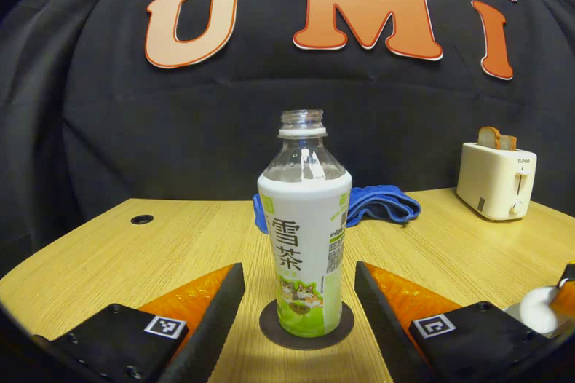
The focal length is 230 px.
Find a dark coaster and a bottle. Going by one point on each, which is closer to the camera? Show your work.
Dark coaster: at (289, 341), depth ≈ 14.1 cm
Bottle: at (306, 183), depth ≈ 11.0 cm
Depths: 11.0 < 14.1
Closer to the camera: bottle
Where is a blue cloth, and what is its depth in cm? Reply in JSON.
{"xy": [376, 201], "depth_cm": 39.5}
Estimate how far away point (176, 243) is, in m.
0.330
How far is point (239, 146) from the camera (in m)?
0.484
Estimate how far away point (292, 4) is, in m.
0.386
